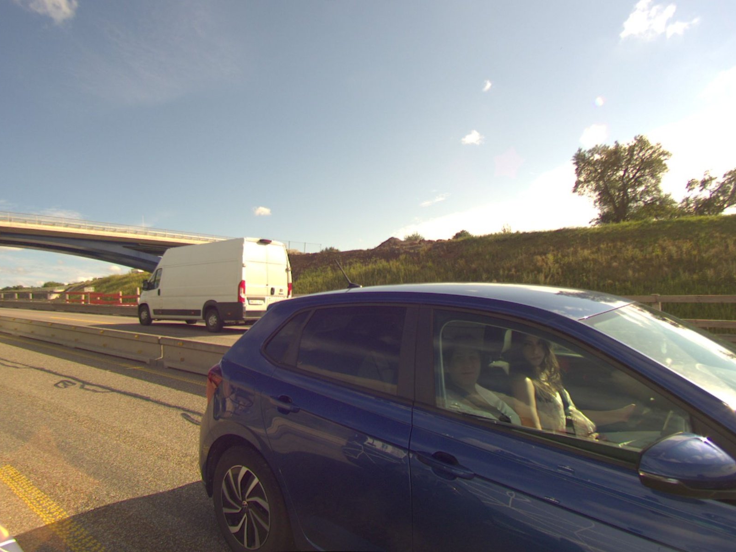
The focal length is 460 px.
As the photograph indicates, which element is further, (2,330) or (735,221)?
(735,221)

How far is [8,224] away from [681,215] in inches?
2755

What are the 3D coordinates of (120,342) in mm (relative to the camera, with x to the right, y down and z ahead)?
(-4878, 1278, 8671)

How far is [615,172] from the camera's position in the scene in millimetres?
58902

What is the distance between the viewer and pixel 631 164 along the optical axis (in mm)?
58626

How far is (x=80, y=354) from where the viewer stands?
9203 millimetres

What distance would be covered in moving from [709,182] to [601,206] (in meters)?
15.1

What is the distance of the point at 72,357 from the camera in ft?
28.9

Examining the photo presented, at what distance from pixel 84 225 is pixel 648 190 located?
229 ft

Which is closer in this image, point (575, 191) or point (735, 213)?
point (735, 213)

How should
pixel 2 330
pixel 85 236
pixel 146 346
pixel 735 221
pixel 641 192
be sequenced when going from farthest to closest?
pixel 641 192, pixel 85 236, pixel 735 221, pixel 2 330, pixel 146 346

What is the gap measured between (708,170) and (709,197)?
280 cm

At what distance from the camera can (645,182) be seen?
6228 cm

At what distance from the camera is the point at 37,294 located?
108ft

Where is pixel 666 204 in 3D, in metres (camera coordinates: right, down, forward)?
(38.22, -8.95, 62.43)

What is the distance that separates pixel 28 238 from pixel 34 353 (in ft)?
156

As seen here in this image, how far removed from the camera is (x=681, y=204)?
51.7m

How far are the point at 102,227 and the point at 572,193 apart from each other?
6164 cm

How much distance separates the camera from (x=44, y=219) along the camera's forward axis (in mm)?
45781

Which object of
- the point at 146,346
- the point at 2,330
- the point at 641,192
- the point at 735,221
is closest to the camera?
the point at 146,346

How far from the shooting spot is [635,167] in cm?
5716

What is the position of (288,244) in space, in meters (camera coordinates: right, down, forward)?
(-2.06, -0.78, 11.64)

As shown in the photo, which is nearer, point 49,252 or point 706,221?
point 706,221
